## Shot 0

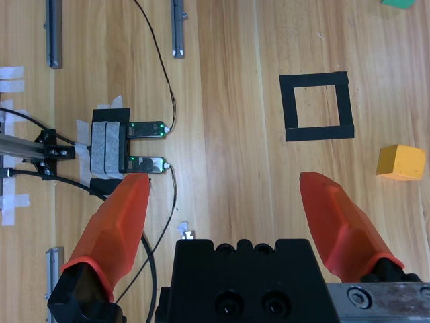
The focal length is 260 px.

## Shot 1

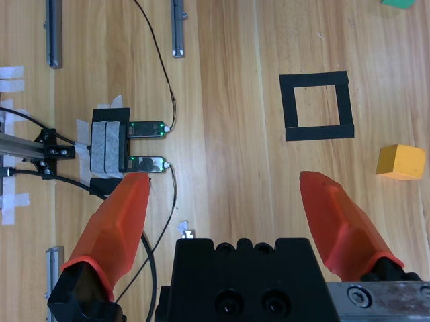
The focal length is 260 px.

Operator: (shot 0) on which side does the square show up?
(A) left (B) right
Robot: B
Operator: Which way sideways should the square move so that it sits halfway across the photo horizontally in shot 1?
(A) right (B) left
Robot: B
